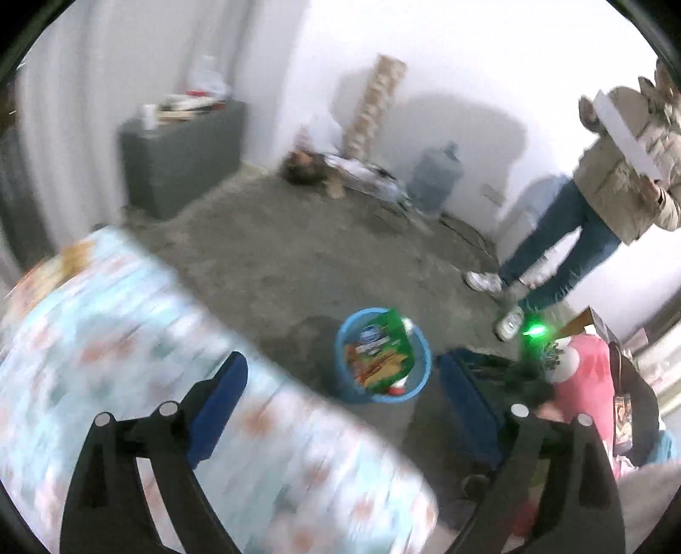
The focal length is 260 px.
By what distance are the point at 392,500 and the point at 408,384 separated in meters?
0.43

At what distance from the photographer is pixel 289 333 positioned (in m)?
0.80

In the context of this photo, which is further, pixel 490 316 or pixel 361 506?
pixel 490 316

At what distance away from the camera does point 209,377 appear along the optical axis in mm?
222

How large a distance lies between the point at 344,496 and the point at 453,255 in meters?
1.35

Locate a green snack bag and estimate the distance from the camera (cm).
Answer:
[379, 350], 58.2 cm

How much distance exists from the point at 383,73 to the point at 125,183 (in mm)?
1389

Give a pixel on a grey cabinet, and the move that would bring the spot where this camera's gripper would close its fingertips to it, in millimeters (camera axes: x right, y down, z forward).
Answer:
(183, 154), offset (-614, -565, 675)

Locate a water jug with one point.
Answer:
(439,175)

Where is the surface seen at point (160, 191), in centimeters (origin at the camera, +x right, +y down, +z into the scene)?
(-69.8, -37.9, 80.4)

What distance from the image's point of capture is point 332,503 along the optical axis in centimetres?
17.9

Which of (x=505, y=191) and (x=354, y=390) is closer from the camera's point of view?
(x=354, y=390)

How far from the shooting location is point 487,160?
1.29 m

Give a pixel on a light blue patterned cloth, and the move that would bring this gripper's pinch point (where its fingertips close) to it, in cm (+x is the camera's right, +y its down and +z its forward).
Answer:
(141,341), offset (-21.0, 2.1, 8.7)

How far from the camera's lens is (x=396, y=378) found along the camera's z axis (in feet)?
1.72

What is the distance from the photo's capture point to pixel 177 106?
2.451 ft

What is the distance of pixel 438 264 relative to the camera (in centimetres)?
123.2

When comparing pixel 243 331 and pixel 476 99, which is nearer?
pixel 243 331

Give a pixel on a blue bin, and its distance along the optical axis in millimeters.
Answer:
(422, 375), 586 millimeters

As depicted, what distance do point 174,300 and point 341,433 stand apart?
0.770 ft

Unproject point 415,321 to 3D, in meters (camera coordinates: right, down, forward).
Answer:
(0.285, 0.121, 0.973)

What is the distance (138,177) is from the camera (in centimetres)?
77.0
